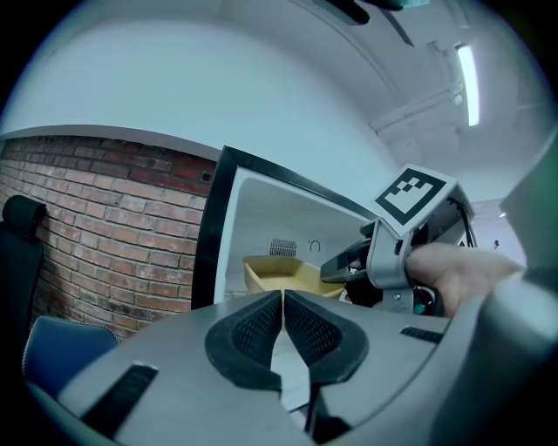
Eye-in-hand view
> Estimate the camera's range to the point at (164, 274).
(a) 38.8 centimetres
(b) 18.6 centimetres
(a) 38.8 centimetres
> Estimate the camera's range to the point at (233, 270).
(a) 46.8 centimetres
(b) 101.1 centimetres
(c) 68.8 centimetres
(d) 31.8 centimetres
(d) 31.8 centimetres
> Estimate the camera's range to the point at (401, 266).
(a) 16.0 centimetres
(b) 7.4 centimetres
(b) 7.4 centimetres
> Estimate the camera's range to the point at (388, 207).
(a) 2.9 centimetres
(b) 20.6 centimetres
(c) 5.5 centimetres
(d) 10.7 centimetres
(d) 10.7 centimetres
